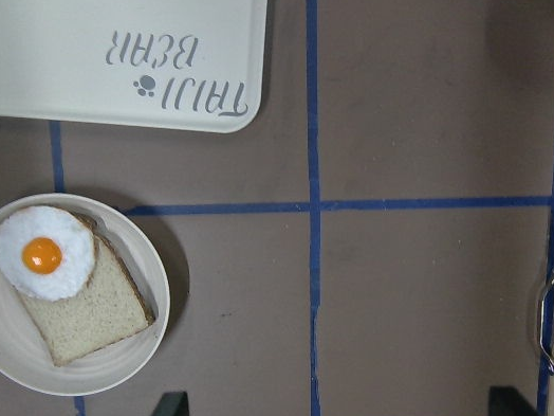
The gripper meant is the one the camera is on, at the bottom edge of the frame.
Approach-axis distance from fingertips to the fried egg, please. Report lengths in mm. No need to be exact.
Roughly 290 mm.

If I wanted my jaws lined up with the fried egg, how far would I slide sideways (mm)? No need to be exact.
For the fried egg: 245 mm to the left.

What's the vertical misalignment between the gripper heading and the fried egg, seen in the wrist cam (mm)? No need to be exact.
Target offset 2 mm up.

